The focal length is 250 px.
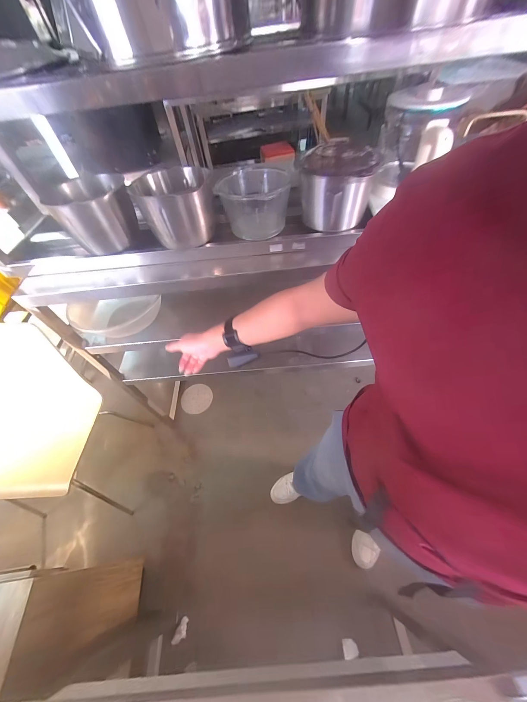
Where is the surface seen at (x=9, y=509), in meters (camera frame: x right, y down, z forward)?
(-1.309, 0.816, 1.299)

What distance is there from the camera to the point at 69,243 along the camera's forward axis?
769 mm

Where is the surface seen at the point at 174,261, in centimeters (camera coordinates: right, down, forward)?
(-23.9, -24.3, 68.1)

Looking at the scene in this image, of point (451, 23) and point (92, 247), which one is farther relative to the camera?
point (92, 247)

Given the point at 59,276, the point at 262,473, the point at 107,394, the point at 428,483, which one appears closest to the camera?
the point at 428,483

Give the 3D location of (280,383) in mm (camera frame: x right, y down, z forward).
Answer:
(111, 214, 1679)

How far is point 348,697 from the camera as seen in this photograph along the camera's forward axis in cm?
37.7

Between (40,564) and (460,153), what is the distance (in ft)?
6.474

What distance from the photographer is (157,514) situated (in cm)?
124.2

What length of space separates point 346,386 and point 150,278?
4.365 ft

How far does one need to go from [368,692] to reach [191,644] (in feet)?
3.094

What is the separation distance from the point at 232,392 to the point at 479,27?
155.7 centimetres

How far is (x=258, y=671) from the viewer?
504 mm

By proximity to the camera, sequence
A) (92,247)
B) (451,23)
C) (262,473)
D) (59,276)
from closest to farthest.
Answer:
(451,23) < (92,247) < (59,276) < (262,473)

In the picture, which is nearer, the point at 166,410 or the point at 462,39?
the point at 462,39

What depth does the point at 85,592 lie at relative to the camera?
0.758 m

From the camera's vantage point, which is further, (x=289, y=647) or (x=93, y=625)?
(x=289, y=647)

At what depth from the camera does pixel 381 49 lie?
1.238 ft

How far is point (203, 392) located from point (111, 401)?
51.9 cm

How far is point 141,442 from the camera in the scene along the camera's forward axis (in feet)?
4.704

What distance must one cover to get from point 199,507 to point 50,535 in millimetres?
756

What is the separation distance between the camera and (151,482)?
1.335 metres

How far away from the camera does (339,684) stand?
1.292 ft
